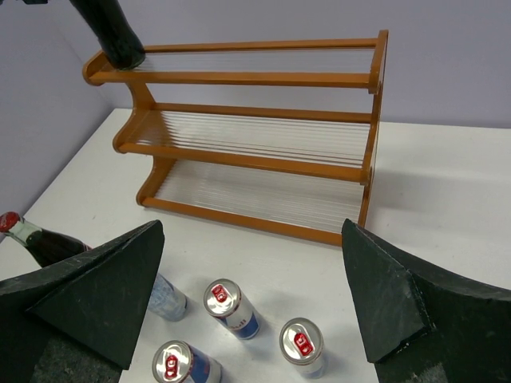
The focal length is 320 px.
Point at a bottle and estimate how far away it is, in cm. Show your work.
Position in the image: (123, 48)
Edges: (97, 37), (125, 19)
Span in the image = √((125 - 97)² + (37 - 19)²) = 33 px
Actual span ≈ 5.4 cm
Depth = focal length · actual span / span in the image = 320 · 5.4 / 33 = 52.4 cm
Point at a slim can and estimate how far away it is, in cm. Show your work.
Position in the image: (300, 341)
Edges: (282, 351), (322, 345)
Span in the image = √((322 - 282)² + (351 - 345)²) = 40 px
Actual span ≈ 4.8 cm
Depth = focal length · actual span / span in the image = 320 · 4.8 / 40 = 38.4 cm
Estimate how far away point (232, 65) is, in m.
0.517
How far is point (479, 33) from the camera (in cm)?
53.4
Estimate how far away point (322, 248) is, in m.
0.573
